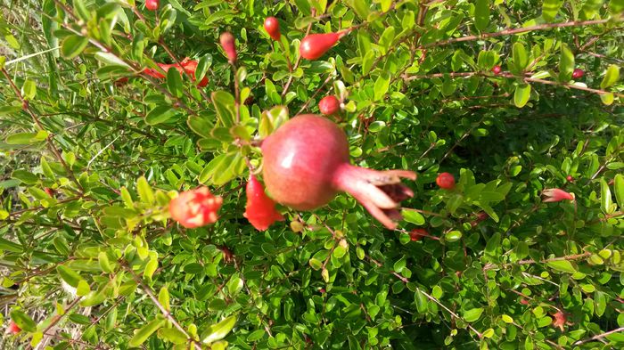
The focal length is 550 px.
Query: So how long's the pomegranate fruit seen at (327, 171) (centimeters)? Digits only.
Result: 7.1
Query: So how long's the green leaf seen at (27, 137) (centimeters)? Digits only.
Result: 2.6
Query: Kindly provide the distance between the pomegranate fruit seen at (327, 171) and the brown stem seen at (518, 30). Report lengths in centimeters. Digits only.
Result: 15.3
